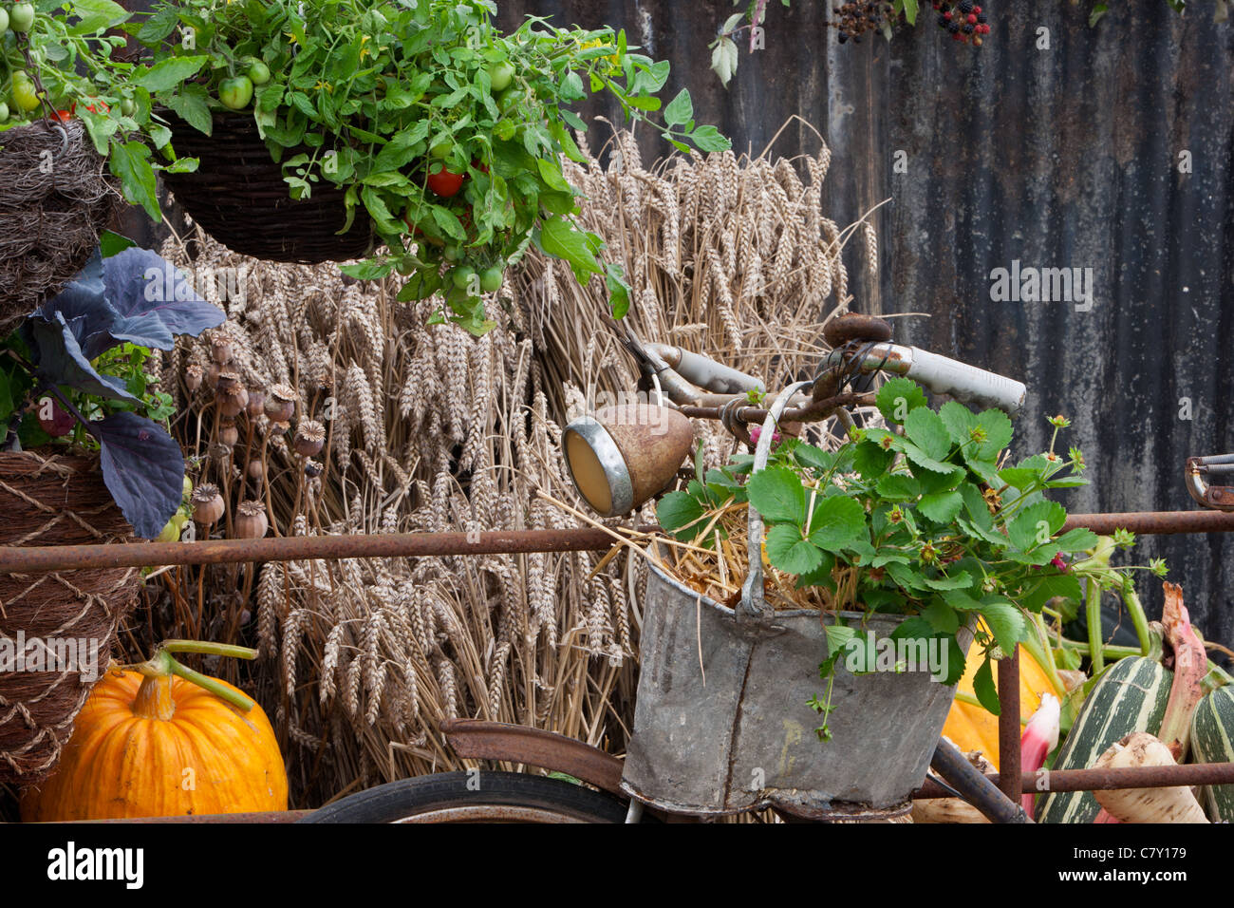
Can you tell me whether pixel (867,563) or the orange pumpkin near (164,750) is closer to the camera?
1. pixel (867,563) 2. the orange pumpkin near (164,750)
1. pixel (867,563)
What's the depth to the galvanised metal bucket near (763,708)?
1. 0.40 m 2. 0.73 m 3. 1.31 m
3. 1.31 m
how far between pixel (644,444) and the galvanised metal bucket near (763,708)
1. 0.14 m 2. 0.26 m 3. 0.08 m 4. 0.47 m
2. 0.26 m
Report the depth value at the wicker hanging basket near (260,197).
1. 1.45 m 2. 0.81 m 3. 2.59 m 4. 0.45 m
1. 1.45 m
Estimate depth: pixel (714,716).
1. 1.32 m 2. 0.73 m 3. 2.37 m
1. 1.32 m
